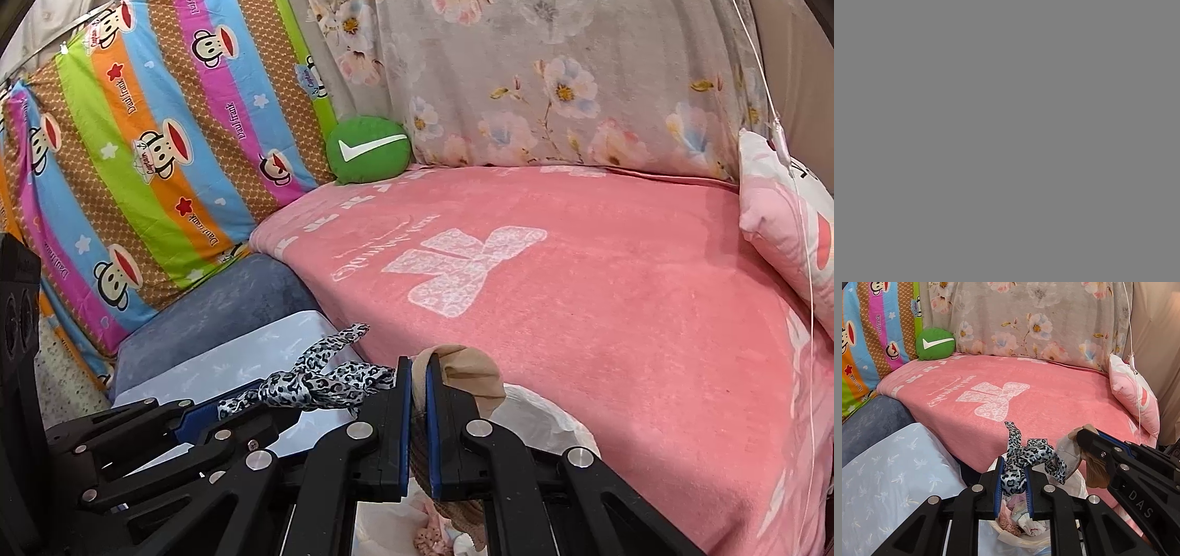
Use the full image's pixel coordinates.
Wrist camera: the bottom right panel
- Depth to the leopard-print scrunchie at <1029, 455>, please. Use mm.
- About 112 mm.
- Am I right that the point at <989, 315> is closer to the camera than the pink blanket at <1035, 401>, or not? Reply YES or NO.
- NO.
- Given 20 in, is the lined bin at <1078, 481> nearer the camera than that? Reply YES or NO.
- YES.
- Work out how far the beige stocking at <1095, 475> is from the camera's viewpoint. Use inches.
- About 4.9 in.
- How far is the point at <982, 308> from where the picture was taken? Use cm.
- About 77.8 cm.
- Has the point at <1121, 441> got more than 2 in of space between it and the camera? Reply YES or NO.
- YES.
